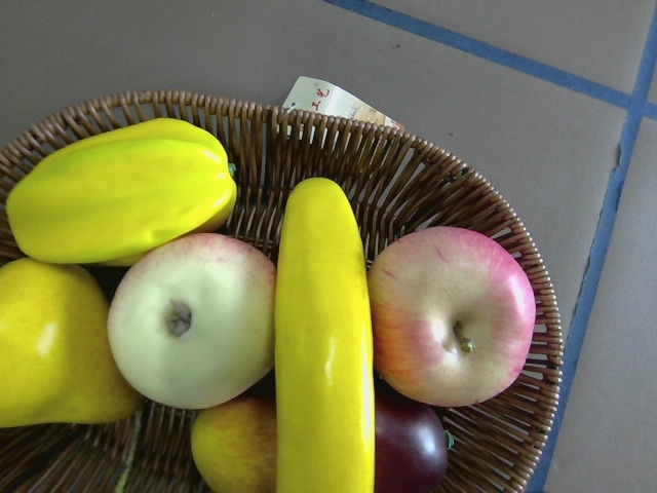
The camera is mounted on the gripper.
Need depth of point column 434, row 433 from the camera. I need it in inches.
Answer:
8.7 inches
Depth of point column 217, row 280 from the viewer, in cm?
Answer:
19.6 centimetres
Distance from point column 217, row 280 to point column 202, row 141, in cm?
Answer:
7.2 centimetres
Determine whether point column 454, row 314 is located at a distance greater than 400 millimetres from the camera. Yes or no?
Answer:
no
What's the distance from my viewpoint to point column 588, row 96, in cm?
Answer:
30.2 centimetres
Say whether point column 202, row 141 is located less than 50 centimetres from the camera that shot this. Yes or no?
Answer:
yes
